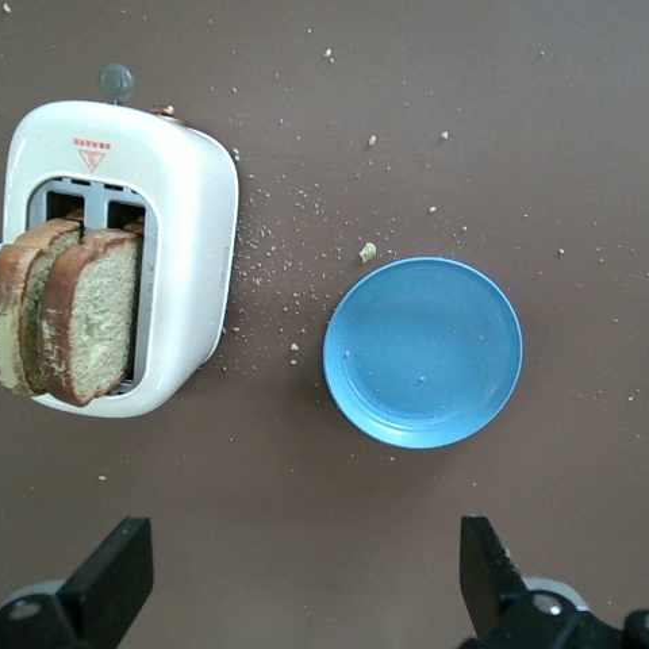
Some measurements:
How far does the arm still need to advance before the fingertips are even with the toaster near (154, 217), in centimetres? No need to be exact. 20
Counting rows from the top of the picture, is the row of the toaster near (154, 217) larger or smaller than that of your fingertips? smaller
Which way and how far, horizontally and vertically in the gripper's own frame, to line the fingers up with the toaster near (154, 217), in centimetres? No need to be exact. left by 11 and up by 12
